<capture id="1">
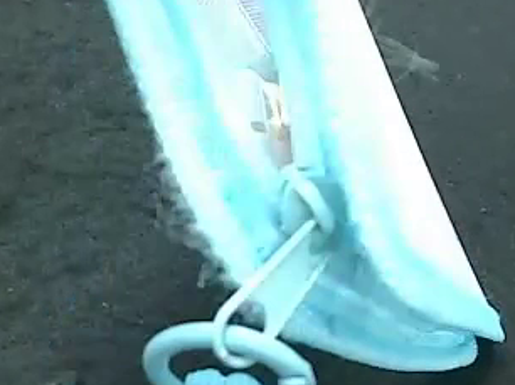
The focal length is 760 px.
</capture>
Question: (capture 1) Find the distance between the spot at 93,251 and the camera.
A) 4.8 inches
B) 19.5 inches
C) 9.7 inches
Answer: C

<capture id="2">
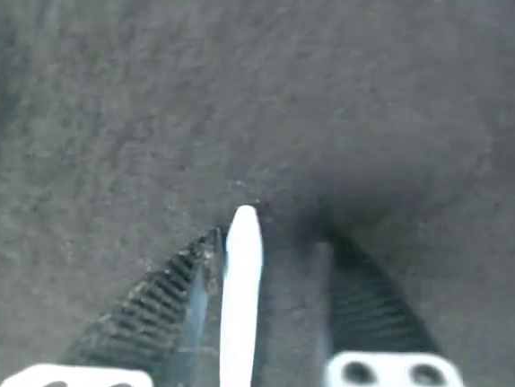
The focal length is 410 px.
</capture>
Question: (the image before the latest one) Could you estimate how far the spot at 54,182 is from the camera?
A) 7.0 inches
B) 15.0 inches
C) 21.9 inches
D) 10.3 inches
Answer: D

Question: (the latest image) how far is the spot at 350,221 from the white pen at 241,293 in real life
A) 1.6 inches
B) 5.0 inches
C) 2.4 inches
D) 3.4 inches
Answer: A

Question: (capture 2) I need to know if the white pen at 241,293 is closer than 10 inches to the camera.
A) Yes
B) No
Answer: A

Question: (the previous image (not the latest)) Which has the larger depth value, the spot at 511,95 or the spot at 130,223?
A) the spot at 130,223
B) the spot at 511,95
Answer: B

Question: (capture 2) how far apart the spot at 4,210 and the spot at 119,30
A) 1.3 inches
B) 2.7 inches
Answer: B

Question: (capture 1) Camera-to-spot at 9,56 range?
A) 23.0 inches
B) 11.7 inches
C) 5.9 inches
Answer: B

